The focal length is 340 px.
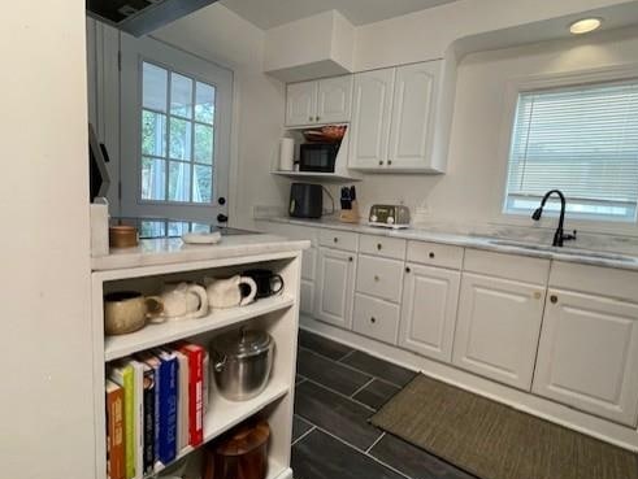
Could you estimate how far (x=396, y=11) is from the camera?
2477 mm

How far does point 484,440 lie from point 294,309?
3.93 feet

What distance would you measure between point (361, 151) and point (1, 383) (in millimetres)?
2529

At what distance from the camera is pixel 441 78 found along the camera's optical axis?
7.83ft

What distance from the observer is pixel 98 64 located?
2.21 meters

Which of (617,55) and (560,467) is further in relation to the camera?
(617,55)

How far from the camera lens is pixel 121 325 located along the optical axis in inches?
33.4

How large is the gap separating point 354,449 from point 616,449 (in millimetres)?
1318

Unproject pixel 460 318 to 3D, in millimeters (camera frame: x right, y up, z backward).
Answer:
(892, -497, -2051)

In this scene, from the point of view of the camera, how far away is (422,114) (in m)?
2.48

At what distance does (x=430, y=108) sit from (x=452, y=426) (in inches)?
81.1

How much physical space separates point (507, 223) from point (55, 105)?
2.53 meters

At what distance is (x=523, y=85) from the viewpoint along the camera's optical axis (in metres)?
2.31

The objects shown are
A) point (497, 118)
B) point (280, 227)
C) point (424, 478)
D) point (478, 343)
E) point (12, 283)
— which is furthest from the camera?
point (280, 227)

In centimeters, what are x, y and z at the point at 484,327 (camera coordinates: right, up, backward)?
(100, -53, -196)

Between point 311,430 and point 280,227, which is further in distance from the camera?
point 280,227

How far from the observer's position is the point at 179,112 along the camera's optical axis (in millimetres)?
2617

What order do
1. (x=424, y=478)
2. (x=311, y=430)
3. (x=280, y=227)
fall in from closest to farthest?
(x=424, y=478) < (x=311, y=430) < (x=280, y=227)

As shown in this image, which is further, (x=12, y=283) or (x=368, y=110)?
(x=368, y=110)

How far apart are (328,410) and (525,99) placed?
2.44 meters

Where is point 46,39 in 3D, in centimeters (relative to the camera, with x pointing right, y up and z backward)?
(-47, 35, -66)

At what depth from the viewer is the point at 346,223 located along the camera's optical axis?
2.93m

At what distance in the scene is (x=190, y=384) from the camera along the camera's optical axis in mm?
970
